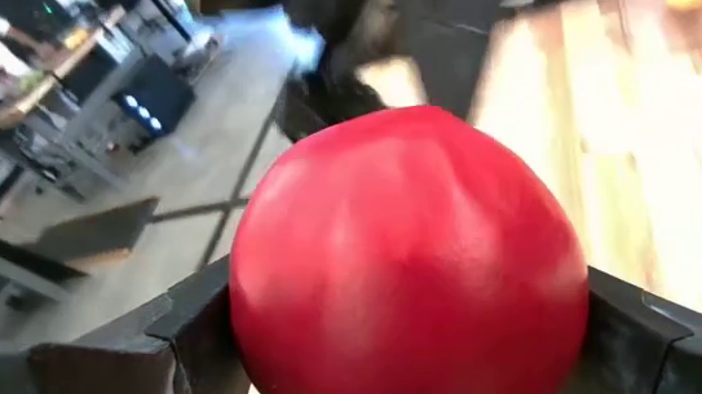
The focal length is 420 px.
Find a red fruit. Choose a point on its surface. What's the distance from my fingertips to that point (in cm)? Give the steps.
Where the fingertips would meet: at (392, 261), depth ≈ 11.0 cm
Red fruit: at (410, 269), depth ≈ 6.3 cm
Forward = object depth - fingertip depth = 6.3 - 11.0 = -4.7 cm
Right of the fingertips ≈ -0.2 cm
Down from the fingertips ≈ -0.7 cm
Straight-line distance = sqrt(forward^2 + right^2 + down^2) = sqrt((-4.7)^2 + (-0.2)^2 + (-0.7)^2) = 4.8 cm
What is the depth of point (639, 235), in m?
0.34
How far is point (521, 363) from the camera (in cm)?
6.5
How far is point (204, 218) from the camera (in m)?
2.41
